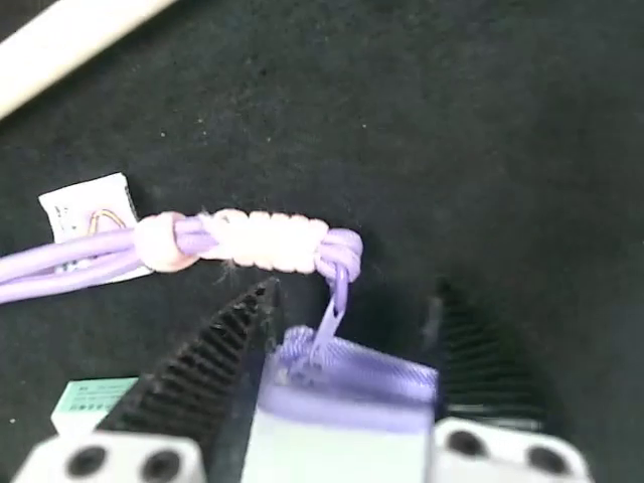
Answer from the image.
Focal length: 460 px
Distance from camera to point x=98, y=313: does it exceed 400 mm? No.
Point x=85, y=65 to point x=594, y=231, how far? Around 159 mm.
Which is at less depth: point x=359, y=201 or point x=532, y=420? Point x=532, y=420.
